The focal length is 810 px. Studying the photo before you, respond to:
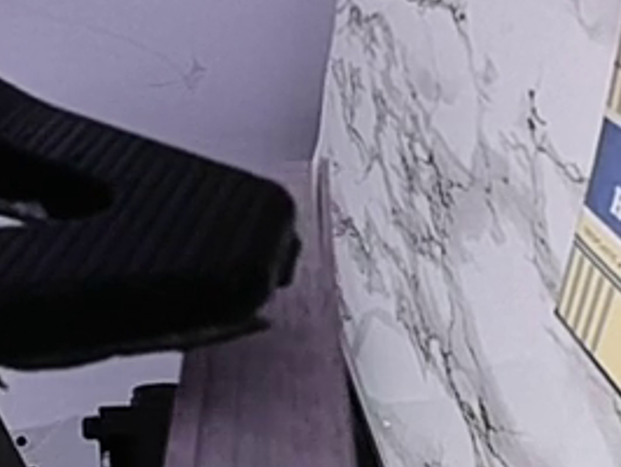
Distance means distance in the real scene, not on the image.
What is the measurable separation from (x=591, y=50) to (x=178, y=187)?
17.8cm

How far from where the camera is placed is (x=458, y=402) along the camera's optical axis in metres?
0.323

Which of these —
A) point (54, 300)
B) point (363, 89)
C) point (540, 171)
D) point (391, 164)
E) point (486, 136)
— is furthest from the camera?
point (363, 89)

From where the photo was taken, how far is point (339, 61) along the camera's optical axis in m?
0.487

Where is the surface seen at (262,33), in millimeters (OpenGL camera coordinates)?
(-32, 135, -534)

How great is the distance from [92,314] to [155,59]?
0.479 m

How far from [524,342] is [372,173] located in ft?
0.584

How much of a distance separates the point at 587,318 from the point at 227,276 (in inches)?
5.76

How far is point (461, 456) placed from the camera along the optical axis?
0.322 metres

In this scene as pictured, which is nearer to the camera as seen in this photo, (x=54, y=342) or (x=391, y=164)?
(x=54, y=342)

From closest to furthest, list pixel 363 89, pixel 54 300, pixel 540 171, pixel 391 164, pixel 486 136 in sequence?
1. pixel 54 300
2. pixel 540 171
3. pixel 486 136
4. pixel 391 164
5. pixel 363 89

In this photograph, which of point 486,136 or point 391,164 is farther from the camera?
point 391,164

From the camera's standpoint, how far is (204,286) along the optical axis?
7.6 cm

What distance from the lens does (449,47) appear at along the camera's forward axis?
325mm

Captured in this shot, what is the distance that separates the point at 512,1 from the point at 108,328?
231 millimetres

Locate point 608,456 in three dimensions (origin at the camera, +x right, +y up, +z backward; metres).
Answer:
(0.088, -0.065, -0.220)

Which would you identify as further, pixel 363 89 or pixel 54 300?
pixel 363 89

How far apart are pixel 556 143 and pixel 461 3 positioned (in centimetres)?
9.2

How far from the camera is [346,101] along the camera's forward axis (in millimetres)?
475

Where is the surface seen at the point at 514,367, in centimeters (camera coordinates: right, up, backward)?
(7.3, -4.8, -27.8)

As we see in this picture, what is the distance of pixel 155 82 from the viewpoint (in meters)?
0.541

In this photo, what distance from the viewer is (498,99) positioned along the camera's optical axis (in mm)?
286

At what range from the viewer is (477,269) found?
0.308 metres
